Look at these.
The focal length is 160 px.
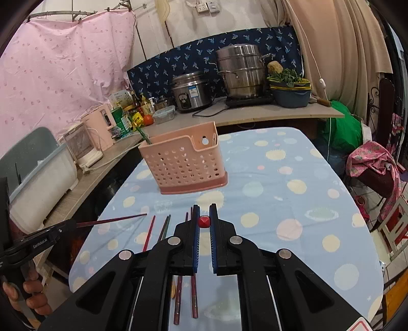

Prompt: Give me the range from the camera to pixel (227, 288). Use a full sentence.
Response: The depth of pixel (227, 288) is 0.187m.

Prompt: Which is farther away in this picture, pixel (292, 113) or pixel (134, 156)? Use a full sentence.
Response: Comparing pixel (134, 156) and pixel (292, 113), the more distant object is pixel (134, 156).

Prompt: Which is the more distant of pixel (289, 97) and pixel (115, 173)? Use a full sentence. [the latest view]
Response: In terms of distance to the camera, between pixel (289, 97) and pixel (115, 173) the larger belongs to pixel (115, 173).

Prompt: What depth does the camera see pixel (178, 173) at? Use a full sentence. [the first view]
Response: Relative to the camera, pixel (178, 173) sits at a depth of 0.370m.

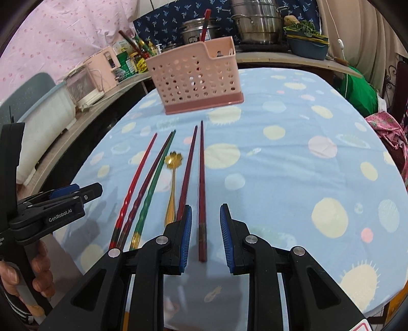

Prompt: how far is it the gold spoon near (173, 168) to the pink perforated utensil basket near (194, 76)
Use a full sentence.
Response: The pink perforated utensil basket near (194, 76) lies at a distance from the gold spoon near (173, 168) of about 0.188m.

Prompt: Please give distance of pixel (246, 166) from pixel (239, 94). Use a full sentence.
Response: Measured point to point, pixel (246, 166) and pixel (239, 94) are 0.186m apart.

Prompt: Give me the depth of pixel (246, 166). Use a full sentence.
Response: The range from the camera to pixel (246, 166) is 0.193m.

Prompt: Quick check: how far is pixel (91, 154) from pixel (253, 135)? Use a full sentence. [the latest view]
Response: Measured in 3D, the distance from pixel (91, 154) to pixel (253, 135) is 0.394m.

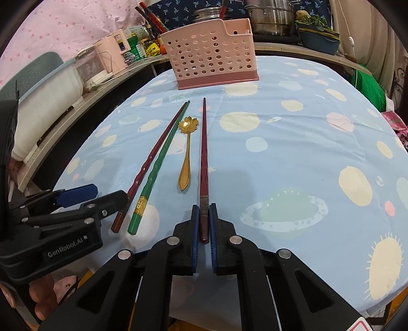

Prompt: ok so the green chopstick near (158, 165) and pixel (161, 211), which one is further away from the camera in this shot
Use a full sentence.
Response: Out of the green chopstick near (158, 165) and pixel (161, 211), the one further from the camera is the green chopstick near (158, 165).

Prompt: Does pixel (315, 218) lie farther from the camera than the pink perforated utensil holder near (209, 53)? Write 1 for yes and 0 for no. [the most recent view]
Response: 0

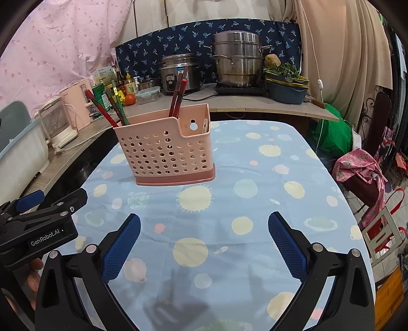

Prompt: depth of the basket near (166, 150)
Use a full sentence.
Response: The picture puts the basket near (166, 150) at a depth of 0.281m.

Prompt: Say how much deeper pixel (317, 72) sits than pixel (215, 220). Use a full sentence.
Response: In this image, pixel (317, 72) is behind pixel (215, 220) by roughly 0.435m.

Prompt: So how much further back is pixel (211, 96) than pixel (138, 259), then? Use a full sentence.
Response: Behind pixel (138, 259), at a greater camera distance, sits pixel (211, 96), by 0.524m.

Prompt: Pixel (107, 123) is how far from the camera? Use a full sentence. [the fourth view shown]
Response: The camera is separated from pixel (107, 123) by 0.561m.

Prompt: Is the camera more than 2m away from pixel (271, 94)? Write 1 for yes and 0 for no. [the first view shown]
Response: 0

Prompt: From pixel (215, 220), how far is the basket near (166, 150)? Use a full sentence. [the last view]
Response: The distance from pixel (215, 220) to the basket near (166, 150) is 0.151m.

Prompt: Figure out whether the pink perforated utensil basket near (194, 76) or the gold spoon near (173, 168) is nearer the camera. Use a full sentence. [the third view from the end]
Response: Of the gold spoon near (173, 168) and the pink perforated utensil basket near (194, 76), nearest the camera position is the gold spoon.

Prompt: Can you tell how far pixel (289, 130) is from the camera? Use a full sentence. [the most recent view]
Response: Pixel (289, 130) sits 0.481m from the camera.

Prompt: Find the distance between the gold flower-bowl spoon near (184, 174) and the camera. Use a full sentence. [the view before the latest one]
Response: In camera coordinates, the gold flower-bowl spoon near (184, 174) has a depth of 0.155m.

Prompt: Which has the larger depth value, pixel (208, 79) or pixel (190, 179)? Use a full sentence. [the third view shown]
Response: As for pixel (208, 79) and pixel (190, 179), the farther away is pixel (208, 79).

